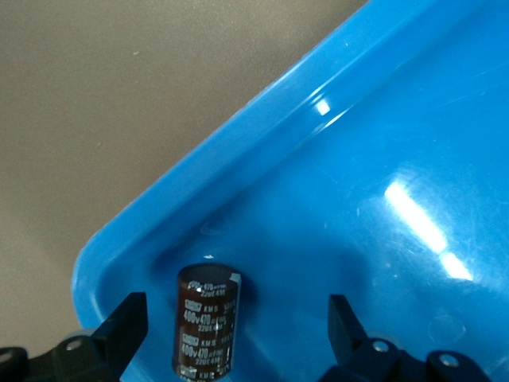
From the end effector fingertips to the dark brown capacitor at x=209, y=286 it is 0.043m.
